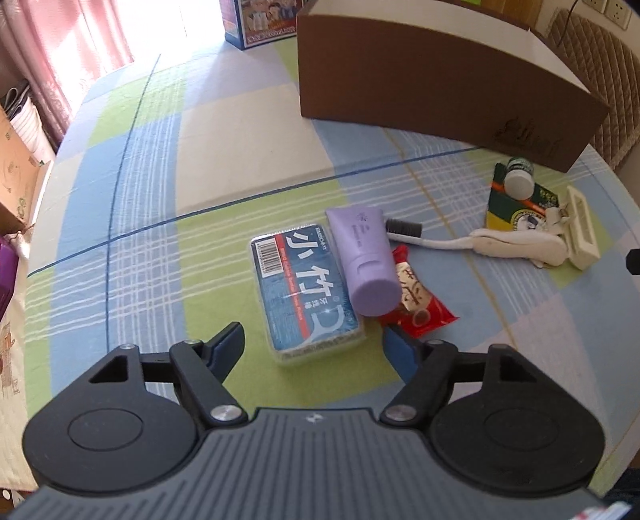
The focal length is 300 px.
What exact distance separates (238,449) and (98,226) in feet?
0.93

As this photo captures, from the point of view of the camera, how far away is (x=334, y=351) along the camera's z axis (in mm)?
184

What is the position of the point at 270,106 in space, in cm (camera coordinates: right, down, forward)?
(-5.0, -17.2, 31.3)

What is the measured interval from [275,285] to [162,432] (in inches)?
5.08

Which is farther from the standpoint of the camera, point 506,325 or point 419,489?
point 506,325

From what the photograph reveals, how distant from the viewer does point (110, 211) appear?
24.5 centimetres

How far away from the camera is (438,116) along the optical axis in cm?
26.2

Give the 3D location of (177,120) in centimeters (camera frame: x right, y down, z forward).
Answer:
(-16.6, -16.4, 30.9)

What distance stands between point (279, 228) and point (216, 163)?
0.10 meters

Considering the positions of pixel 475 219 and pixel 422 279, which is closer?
pixel 422 279

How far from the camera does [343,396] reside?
0.556 ft

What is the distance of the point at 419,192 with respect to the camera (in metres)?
0.25

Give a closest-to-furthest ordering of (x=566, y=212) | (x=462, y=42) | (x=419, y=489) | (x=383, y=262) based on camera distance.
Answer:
(x=419, y=489) < (x=383, y=262) < (x=462, y=42) < (x=566, y=212)

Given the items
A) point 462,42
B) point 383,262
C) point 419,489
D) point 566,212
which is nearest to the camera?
point 419,489

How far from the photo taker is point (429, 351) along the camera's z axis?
9.7cm

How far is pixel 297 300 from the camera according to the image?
0.17 meters

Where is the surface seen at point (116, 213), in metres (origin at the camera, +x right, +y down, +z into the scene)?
(-0.193, -0.040, 0.243)

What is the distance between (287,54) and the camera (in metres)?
0.39

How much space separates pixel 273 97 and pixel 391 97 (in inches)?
5.75

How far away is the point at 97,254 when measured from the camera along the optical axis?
22.2cm

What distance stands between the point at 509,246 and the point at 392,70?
185 mm

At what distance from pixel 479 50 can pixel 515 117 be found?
8.8 centimetres

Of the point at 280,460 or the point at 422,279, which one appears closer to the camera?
the point at 280,460
